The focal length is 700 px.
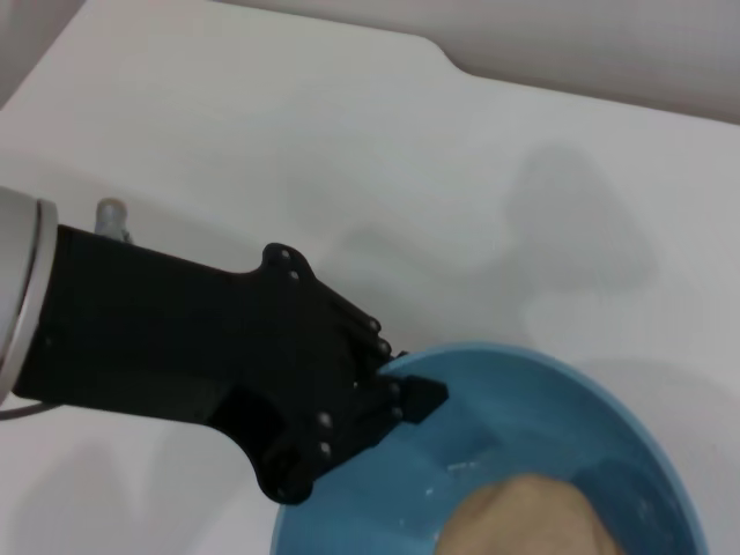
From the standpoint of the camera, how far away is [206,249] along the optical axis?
0.494m

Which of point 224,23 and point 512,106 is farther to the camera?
point 224,23

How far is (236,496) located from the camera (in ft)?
1.317

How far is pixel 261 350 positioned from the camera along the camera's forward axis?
0.778 ft

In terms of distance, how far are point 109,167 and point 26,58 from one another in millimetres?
226

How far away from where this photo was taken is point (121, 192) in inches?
21.72

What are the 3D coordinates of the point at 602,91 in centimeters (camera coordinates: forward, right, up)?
(45.9, 14.6, 12.2)

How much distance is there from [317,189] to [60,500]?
25.8 cm

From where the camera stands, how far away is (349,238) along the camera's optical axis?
1.485 ft

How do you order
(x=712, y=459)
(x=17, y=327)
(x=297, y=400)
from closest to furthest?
(x=17, y=327), (x=297, y=400), (x=712, y=459)

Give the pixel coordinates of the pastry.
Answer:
[526, 522]

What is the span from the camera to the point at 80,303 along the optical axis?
20.7cm

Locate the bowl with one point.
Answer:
[544,405]

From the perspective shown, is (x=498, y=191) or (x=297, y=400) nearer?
(x=297, y=400)

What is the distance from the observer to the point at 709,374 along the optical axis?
340 millimetres

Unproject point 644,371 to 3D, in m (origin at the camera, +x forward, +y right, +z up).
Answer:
(0.351, 0.133, -0.046)

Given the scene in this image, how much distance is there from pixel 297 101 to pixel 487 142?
158 millimetres

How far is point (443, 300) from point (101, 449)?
23.9 cm

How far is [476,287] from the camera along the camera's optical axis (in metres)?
0.405
